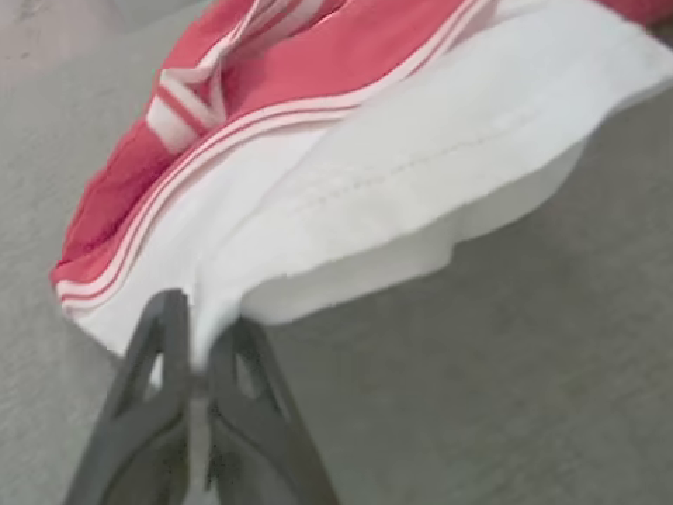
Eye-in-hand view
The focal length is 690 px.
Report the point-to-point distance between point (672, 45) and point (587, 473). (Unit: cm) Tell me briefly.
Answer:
Around 15.2 cm.
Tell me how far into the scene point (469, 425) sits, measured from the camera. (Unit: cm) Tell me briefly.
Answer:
Point (469, 425) sits about 16.3 cm away.
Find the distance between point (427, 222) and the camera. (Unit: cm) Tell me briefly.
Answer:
Its depth is about 11.1 cm.
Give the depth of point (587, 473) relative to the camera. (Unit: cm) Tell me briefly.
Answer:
Point (587, 473) sits about 15.4 cm away.
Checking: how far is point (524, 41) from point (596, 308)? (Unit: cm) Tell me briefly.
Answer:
Roughly 6.9 cm.
